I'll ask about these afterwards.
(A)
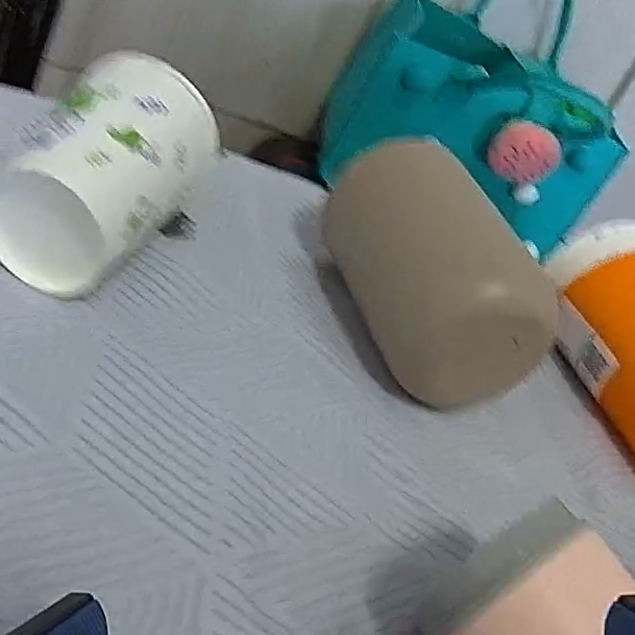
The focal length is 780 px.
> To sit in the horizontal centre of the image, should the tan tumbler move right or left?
Left.
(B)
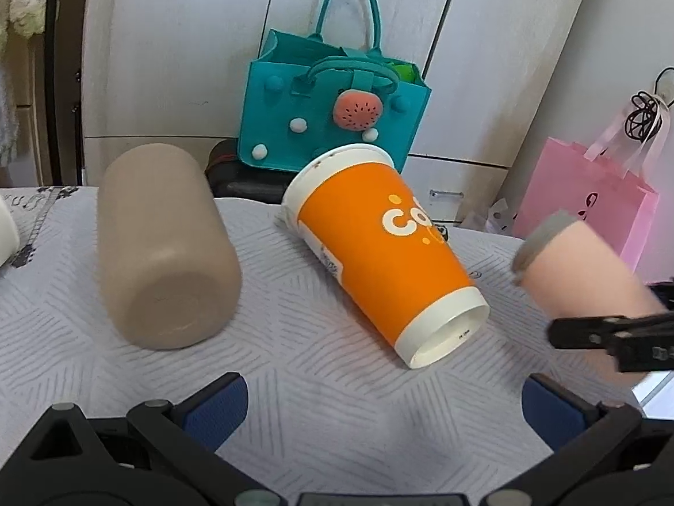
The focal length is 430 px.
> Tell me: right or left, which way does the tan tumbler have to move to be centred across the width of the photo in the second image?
Right.
